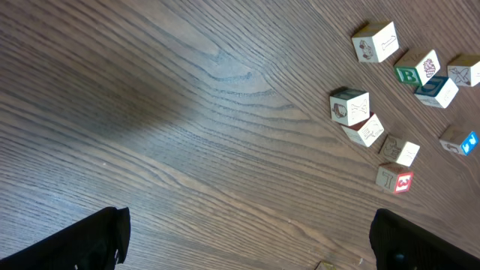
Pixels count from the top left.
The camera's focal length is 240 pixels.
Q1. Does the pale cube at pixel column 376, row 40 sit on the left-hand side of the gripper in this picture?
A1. Nope

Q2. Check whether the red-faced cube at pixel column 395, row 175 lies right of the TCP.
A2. Yep

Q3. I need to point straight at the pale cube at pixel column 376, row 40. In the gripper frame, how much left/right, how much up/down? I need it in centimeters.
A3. To center the pale cube at pixel column 376, row 40 on the tool axis, the gripper moves 13.6 cm to the right and 5.2 cm up.

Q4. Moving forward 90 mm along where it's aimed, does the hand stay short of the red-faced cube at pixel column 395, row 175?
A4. Yep

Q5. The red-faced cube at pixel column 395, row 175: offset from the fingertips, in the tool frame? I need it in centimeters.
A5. The gripper should go 21.0 cm to the right, 12.0 cm down and 20.0 cm forward.

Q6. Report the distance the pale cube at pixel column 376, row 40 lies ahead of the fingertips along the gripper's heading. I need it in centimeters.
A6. It's 19.0 cm.

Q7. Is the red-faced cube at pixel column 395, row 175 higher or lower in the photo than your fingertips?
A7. In the photo, the red-faced cube at pixel column 395, row 175 appears higher than the fingertips.

